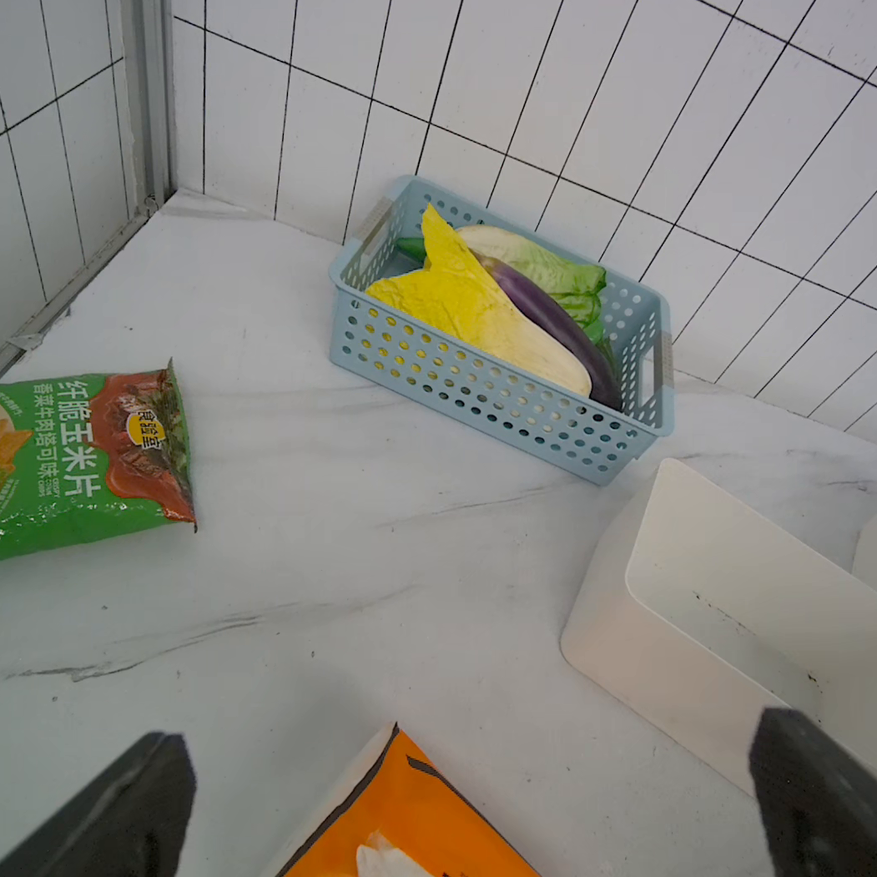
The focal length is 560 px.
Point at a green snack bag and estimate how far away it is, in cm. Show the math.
Location: (52, 462)
Endpoints: (26, 382), (42, 549)
Apparent size = √((42 − 26)² + (549 − 382)²) = 168 px
Real size ≈ 10.1 cm
Depth = focal length × real size / apparent size = 560 × 10.1 / 168 = 33.7 cm
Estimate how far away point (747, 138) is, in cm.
51.6
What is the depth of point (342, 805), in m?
0.231
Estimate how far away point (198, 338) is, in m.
0.450
